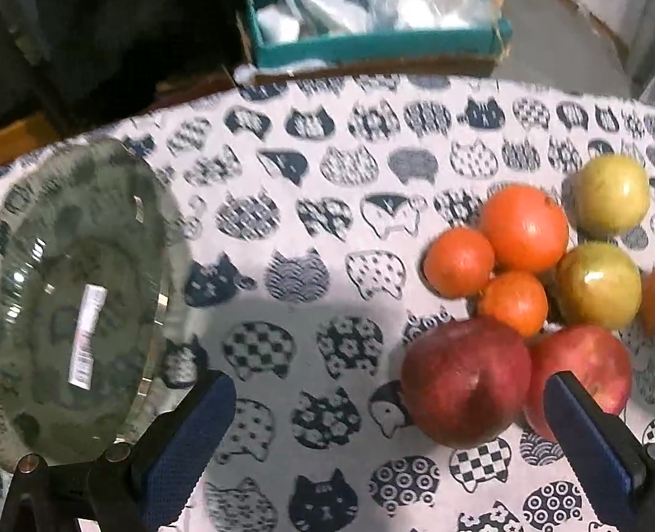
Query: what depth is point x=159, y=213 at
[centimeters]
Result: Its depth is about 21.8 centimeters.
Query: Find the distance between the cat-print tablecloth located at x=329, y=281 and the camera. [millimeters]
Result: I'd estimate 232 millimeters.
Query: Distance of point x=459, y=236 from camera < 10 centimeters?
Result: no
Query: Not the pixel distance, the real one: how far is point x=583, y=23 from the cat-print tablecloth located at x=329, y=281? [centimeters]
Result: About 178.0 centimeters.
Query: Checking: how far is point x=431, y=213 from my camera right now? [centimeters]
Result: Estimated at 26.0 centimeters.
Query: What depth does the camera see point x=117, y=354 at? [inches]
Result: I'd say 8.8 inches.
